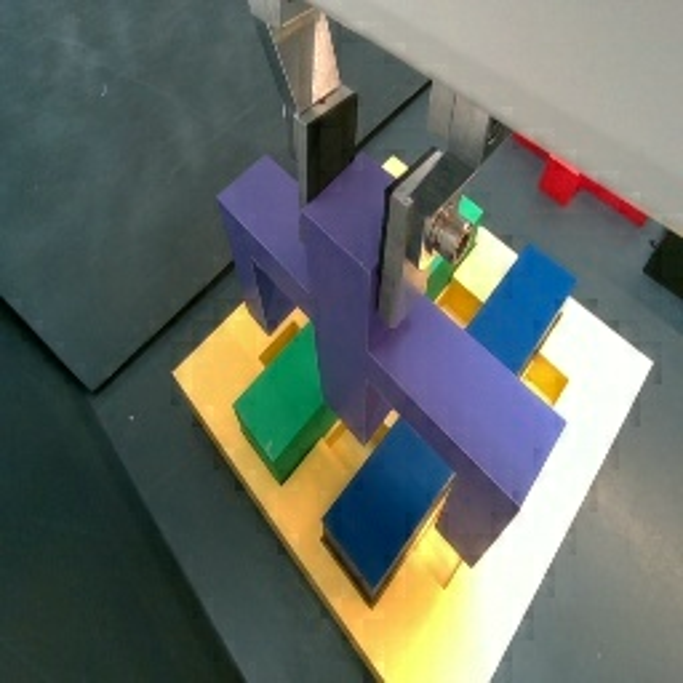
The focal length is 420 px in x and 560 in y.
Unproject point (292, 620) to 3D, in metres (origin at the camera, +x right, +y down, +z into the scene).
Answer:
(-0.027, 0.134, 0.268)

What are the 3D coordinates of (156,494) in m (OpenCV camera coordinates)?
(-0.130, 0.083, 0.305)

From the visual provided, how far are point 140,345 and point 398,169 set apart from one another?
0.246 m

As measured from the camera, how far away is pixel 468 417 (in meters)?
0.146

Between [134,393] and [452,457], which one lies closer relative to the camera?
[452,457]

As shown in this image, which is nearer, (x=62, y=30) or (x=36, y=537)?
(x=36, y=537)

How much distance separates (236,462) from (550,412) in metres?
0.181

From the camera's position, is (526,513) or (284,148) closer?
(526,513)

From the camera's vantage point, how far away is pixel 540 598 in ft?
0.880

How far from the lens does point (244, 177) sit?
0.661 feet

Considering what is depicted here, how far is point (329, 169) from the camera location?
14.4 centimetres

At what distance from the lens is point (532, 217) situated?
40.5cm

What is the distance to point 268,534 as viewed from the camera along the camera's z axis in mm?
290

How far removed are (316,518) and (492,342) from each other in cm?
13.2

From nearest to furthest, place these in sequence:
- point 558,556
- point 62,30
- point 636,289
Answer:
point 558,556, point 62,30, point 636,289

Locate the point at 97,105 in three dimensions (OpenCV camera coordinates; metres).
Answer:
(-0.183, -0.139, 0.320)

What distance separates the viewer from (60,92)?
0.308 meters

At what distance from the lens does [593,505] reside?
11.44 inches

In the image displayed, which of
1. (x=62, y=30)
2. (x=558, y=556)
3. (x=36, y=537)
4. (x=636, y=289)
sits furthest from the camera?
(x=636, y=289)

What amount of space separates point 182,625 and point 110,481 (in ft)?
0.305

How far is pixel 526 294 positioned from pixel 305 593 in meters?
0.205

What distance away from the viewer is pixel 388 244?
122mm

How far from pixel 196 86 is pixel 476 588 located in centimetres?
35.3
